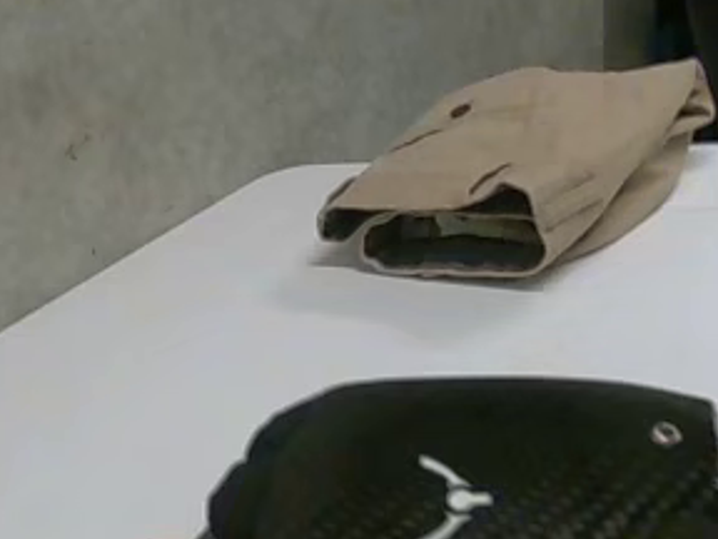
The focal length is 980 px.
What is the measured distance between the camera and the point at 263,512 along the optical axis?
0.642 feet

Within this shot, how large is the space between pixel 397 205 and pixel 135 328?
20.9 cm

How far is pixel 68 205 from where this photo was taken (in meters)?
0.810

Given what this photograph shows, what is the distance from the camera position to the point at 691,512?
183mm

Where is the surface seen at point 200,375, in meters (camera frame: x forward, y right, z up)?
(0.590, -0.096, -0.064)

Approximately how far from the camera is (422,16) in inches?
48.65

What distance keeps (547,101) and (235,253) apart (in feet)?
0.904

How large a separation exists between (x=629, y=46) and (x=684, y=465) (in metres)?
1.724

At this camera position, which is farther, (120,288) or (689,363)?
(120,288)

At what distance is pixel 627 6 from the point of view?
5.839 feet

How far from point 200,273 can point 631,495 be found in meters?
0.604

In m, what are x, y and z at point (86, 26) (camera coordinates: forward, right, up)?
(0.816, -0.232, 0.207)

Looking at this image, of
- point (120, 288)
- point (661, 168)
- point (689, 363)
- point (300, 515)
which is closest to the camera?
point (300, 515)

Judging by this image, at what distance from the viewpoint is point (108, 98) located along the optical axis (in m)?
0.839

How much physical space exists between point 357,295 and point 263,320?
0.212 feet

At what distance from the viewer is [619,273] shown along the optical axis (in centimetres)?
58.7

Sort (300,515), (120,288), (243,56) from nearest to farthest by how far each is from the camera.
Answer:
(300,515) < (120,288) < (243,56)

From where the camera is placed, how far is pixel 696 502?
0.184m

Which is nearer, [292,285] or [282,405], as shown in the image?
[282,405]

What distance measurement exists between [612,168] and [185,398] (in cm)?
29.2

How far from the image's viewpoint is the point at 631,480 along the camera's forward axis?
0.188 m

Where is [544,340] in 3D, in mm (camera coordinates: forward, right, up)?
(535, 99, -38)

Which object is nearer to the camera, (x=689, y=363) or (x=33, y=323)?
(x=689, y=363)
